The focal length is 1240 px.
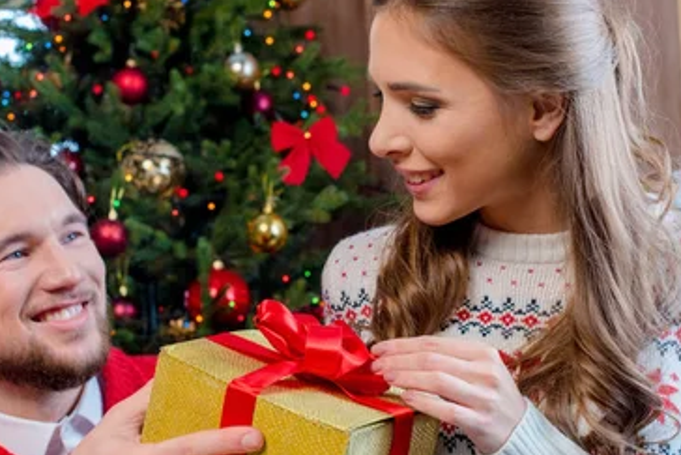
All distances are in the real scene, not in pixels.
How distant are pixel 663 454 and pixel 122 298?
4.61 ft

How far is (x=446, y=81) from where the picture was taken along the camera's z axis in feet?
4.16

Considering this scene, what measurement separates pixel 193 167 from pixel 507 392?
147 centimetres

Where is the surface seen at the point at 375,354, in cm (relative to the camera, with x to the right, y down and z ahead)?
(3, 12, 114)

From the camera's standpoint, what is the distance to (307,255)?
2697mm

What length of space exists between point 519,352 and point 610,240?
15 cm

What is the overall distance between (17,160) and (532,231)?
72cm

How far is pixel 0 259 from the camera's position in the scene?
5.23 ft

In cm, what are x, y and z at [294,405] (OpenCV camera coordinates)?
(-4, 15, 103)

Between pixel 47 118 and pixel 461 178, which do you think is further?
pixel 47 118

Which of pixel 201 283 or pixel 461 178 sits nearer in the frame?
pixel 461 178

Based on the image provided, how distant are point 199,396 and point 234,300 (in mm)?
1296

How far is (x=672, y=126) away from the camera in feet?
7.26

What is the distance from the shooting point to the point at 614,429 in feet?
4.18

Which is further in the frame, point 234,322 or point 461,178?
point 234,322

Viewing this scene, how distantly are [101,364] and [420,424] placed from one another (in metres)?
0.62

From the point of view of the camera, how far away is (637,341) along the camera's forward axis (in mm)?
1315

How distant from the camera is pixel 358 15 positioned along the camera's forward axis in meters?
3.41

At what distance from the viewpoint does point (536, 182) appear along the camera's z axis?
54.4 inches

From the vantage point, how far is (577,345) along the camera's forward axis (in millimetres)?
1295

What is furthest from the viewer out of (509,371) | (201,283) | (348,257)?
(201,283)

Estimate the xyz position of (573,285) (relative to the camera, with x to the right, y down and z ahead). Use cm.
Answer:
(25, 6, 134)

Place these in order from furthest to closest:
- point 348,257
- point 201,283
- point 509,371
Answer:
point 201,283 > point 348,257 > point 509,371
